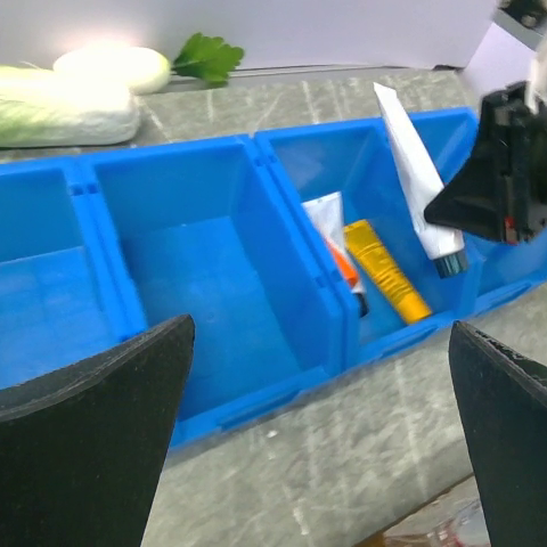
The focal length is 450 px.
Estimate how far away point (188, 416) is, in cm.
38.8
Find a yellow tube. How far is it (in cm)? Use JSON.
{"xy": [366, 247], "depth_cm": 52.6}
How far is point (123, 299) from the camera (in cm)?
31.2
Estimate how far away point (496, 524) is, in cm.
10.5
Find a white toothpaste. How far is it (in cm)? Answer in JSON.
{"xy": [422, 182], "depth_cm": 36.7}
